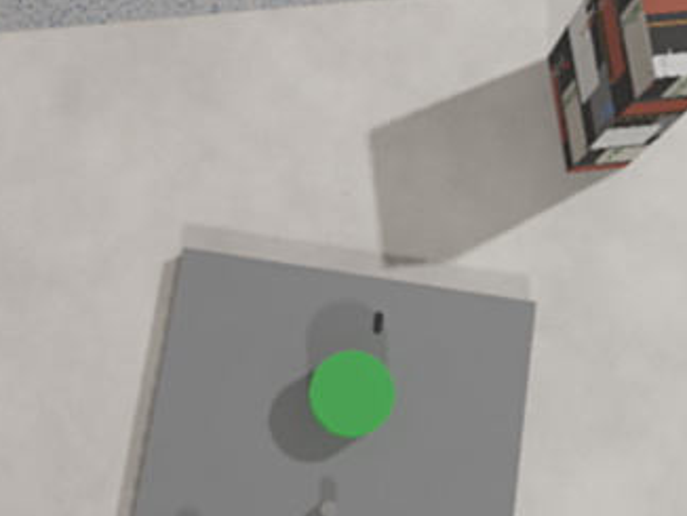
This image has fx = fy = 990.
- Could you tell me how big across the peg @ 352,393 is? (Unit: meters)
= 0.040
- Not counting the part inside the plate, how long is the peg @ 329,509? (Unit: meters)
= 0.010
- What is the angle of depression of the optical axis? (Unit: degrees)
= 77
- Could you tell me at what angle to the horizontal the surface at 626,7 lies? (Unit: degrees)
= 90
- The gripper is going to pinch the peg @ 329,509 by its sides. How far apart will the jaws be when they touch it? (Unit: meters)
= 0.008
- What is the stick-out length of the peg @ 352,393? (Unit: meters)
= 0.024
